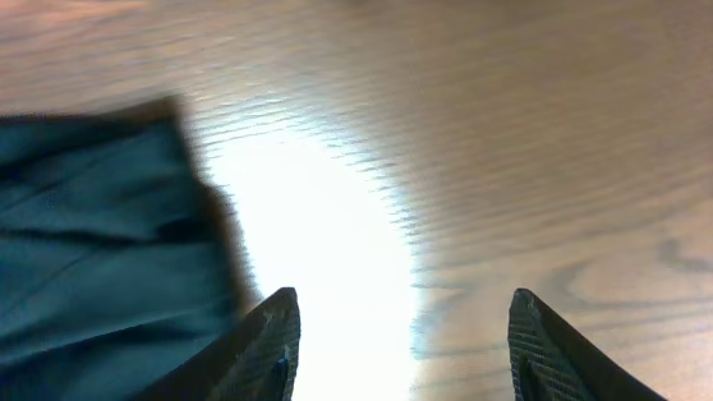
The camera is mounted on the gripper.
Query: Relative to my fingertips, how far to the side is the black cloth near <118, 298>? A rough figure will do. Tell me briefly.
Result: 147 millimetres to the left.
Query: If the hand keeps moving straight where it points, how far until the fingertips are level with the black cloth near <118, 298>? A rough figure will do. Answer in a sentence.
Result: That'd be 90 millimetres.
